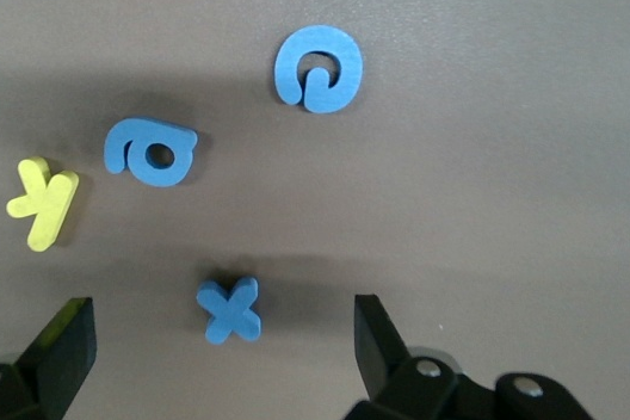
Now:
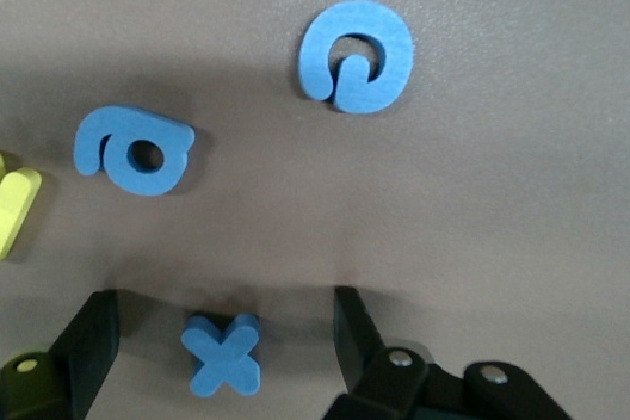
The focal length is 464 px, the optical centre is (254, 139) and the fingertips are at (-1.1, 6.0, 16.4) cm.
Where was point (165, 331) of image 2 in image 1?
[183, 292]
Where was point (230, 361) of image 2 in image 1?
[236, 314]
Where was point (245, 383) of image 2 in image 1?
[249, 331]
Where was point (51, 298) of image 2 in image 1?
[91, 273]
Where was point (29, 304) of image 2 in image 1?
[74, 279]
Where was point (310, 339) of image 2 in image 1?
[300, 294]
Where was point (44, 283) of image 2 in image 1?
[85, 261]
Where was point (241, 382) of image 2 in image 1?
[246, 330]
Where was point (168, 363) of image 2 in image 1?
[187, 318]
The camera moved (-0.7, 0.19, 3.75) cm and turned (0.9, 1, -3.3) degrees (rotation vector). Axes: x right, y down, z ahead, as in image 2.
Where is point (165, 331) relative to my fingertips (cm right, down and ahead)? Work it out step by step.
Same point in image 1: (183, 292)
Lens distortion: small
With the camera's turn undone = (183, 292) rotated by (-0.9, -1, 3.3) degrees = (165, 296)
Parallax in y = 296 - 331 = -35 px
Pixels from centre = 296 - 139 = 157 px
Depth = (focal length * move down - pixels from centre * move ahead) / parallax = (464 * 0.19 - 157 * 3.75) / (-35) = (88.16 - 588.75) / (-35) = -500.59 / (-35) = 14.3 cm
Right of the camera = (x - centre x) * depth / focal length = (165 - 254) * 14.3 / 464 = -2.7 cm
Down from the camera = (y - centre y) * depth / focal length = (331 - 139) * 14.3 / 464 = 5.9 cm
From the fingertips = (right, down, depth) - fingertips = (-2.7, 5.9, 14.3) - (-1.1, 6.0, 16.4) = (-1.6, -0.1, -2.1) cm
Between the fingers? yes
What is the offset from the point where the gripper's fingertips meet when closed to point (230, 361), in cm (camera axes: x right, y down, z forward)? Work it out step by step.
Same point in image 1: (236, 314)
Lens distortion: small
With the camera's turn undone = (236, 314) rotated by (-0.9, -1, 3.3) degrees = (217, 321)
Parallax in y = 321 - 361 = -40 px
Pixels from centre = 321 - 139 = 182 px
Depth = (focal length * move down - pixels from centre * move ahead) / parallax = (464 * 0.19 - 182 * 3.75) / (-40) = (88.16 - 682.5) / (-40) = -594.34 / (-40) = 14.9 cm
Right of the camera = (x - centre x) * depth / focal length = (230 - 254) * 14.9 / 464 = -0.8 cm
Down from the camera = (y - centre y) * depth / focal length = (361 - 139) * 14.9 / 464 = 7.1 cm
From the fingertips = (right, down, depth) - fingertips = (-0.8, 7.1, 14.9) - (-1.1, 6.0, 16.4) = (0.3, 1.1, -1.5) cm
Between the fingers? maybe
